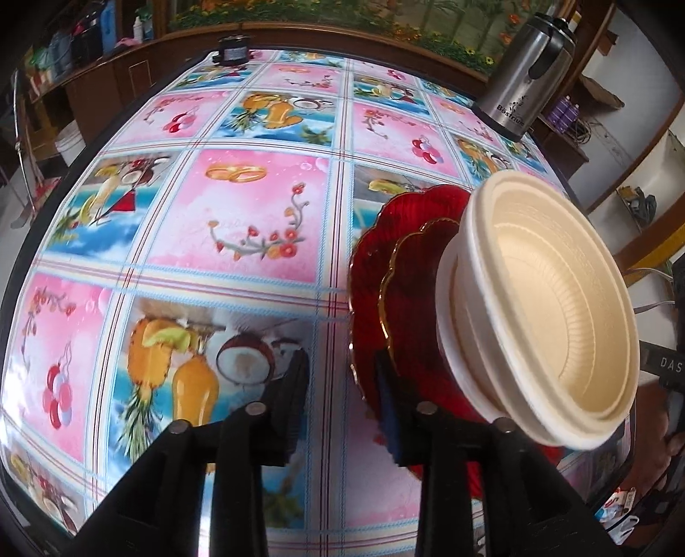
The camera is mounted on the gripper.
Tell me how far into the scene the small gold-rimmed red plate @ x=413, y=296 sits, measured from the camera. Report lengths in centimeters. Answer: 12.3 cm
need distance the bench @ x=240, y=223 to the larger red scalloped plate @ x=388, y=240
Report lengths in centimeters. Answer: 10.7 cm
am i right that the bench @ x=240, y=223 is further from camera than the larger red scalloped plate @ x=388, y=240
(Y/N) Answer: Y
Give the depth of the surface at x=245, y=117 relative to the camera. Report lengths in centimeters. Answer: 23.4 cm
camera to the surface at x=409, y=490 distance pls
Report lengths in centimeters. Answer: 11.9 cm
